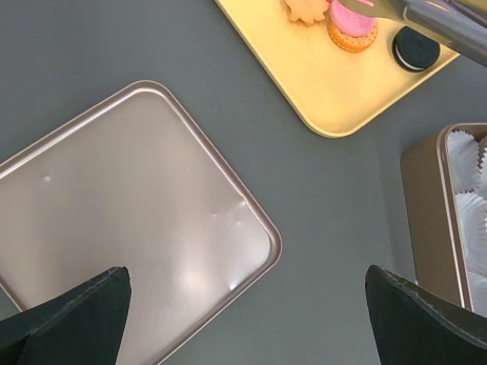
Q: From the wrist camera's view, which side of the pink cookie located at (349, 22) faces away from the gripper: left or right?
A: Right.
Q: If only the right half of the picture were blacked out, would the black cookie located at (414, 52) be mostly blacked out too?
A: Yes.
